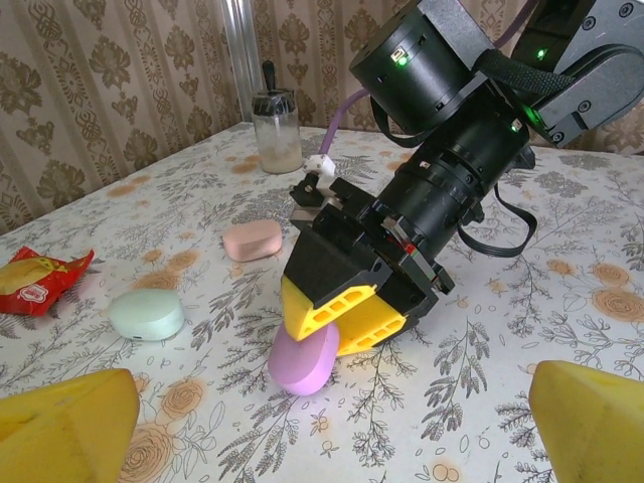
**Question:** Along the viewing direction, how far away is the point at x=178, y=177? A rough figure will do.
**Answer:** 60 centimetres.

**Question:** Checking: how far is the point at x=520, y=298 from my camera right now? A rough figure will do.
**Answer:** 32 centimetres.

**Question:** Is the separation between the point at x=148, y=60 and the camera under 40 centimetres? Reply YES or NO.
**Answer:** NO.

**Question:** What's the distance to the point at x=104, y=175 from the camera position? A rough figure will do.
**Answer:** 61 centimetres.

